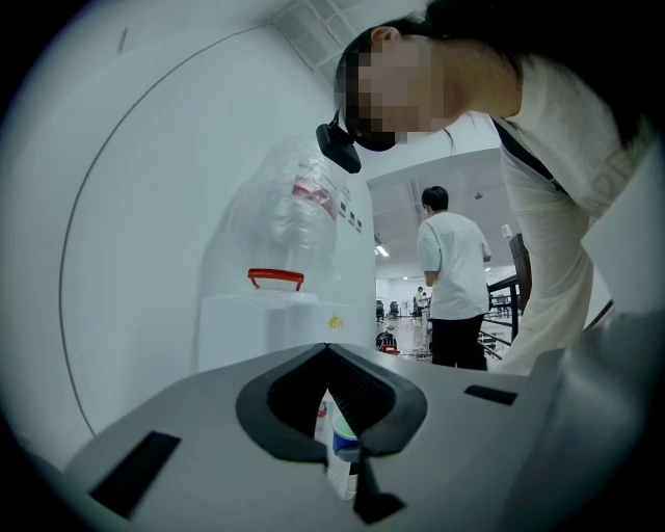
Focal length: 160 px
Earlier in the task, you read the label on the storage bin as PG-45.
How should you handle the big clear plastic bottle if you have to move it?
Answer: Hold it firmly without squeezing hard, since its thin plastic could dent.
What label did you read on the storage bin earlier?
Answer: The label on the storage bin was PG-45.
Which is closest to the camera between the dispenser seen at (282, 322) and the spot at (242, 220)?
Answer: The dispenser seen at (282, 322).
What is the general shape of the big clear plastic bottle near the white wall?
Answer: Roughly cylindrical
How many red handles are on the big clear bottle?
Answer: One
